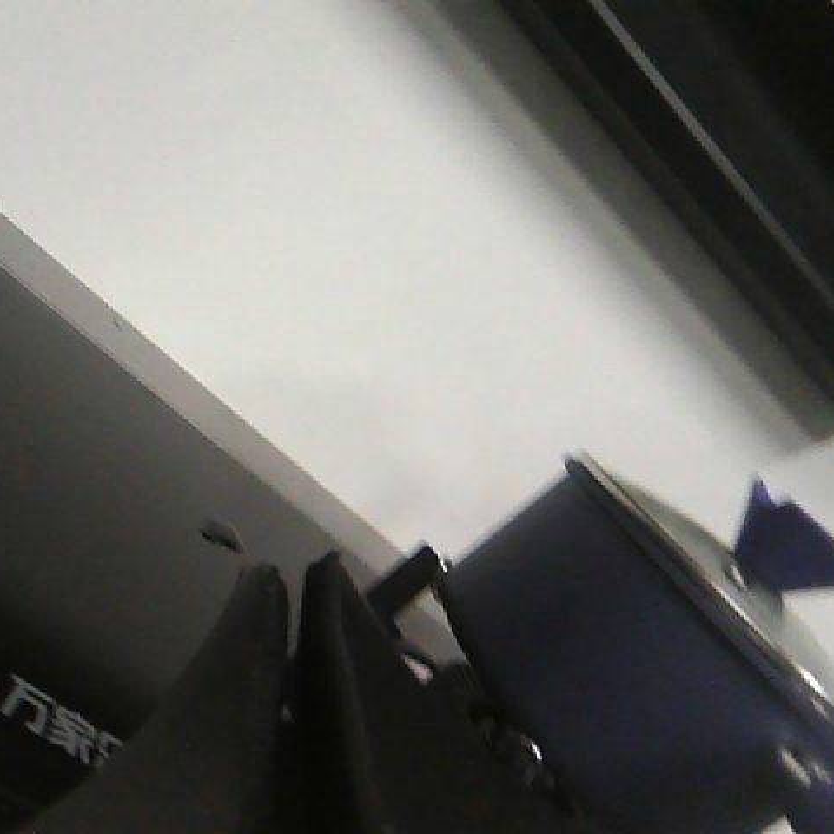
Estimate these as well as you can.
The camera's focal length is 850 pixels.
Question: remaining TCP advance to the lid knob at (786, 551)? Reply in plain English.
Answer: To be level with the lid knob at (786, 551), the gripper must still advance 19.9 cm.

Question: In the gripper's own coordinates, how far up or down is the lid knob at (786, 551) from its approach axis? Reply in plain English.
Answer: The up/down move of the end effector in its own frame that lines it up with the lid knob at (786, 551) is 11.2 cm down.

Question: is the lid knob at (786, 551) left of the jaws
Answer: No

